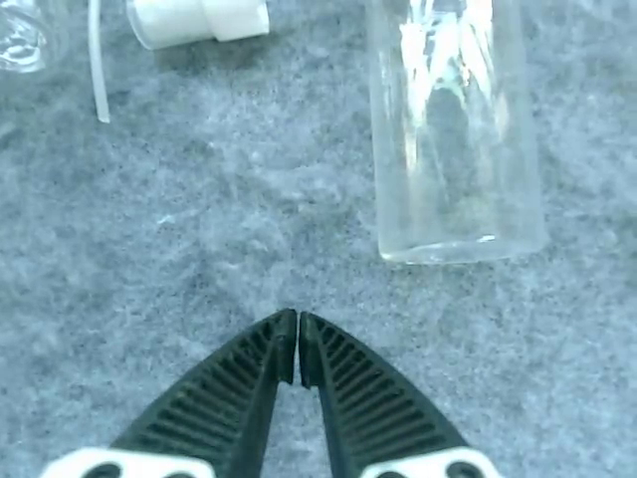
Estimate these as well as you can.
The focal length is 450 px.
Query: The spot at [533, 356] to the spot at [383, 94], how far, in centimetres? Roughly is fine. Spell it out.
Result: Nine centimetres.
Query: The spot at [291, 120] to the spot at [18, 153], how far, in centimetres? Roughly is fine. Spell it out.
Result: Nine centimetres.
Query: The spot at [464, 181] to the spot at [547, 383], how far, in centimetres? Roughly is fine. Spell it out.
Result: Six centimetres.
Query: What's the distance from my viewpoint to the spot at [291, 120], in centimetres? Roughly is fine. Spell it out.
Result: Fifteen centimetres.
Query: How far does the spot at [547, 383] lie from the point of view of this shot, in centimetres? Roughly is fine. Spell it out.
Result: Thirteen centimetres.
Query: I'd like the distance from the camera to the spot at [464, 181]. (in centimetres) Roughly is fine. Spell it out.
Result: Fourteen centimetres.
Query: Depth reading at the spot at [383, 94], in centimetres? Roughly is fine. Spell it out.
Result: Fifteen centimetres.
